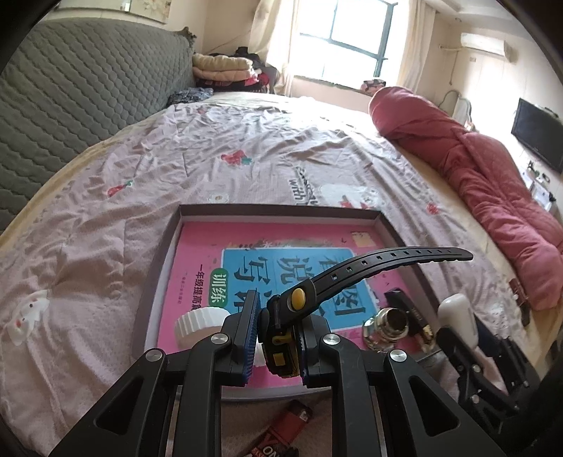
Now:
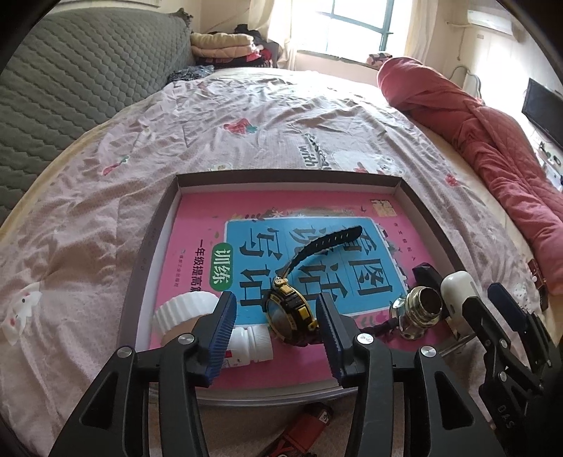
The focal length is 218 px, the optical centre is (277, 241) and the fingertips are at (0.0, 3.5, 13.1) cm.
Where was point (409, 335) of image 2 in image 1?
[378, 349]
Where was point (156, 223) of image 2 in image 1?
[162, 247]
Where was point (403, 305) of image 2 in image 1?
[373, 323]
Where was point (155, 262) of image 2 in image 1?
[161, 281]
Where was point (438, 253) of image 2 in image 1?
[411, 280]
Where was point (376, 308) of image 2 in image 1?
[350, 326]
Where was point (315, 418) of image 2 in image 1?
[296, 416]
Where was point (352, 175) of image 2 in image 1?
[336, 210]
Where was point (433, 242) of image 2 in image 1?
[407, 269]
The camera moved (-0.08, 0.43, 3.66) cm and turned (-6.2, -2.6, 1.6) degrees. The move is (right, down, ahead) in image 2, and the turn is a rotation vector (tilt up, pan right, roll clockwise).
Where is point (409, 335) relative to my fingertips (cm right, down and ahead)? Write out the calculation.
Same point in image 1: (378, 349)
Lens distortion: too large to triangulate
Estimated depth ≈ 14.5 cm
Right of the camera ≈ 11.0 cm
Down from the camera ≈ 7.9 cm
Offset = (right, down, depth) − fingertips = (11.0, 7.9, 14.5) − (0.0, 3.5, 13.1) = (11.0, 4.4, 1.4) cm
If I closed now, would that point be between the fingertips? no
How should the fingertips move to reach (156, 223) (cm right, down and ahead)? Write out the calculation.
Same point in image 1: (162, 247)
Lens distortion: too large to triangulate
Estimated depth ≈ 18.5 cm
Right of the camera ≈ -11.7 cm
Down from the camera ≈ -1.7 cm
Offset = (right, down, depth) − fingertips = (-11.7, -1.7, 18.5) − (0.0, 3.5, 13.1) = (-11.7, -5.2, 5.4) cm
If I closed now, would that point be between the fingertips? no
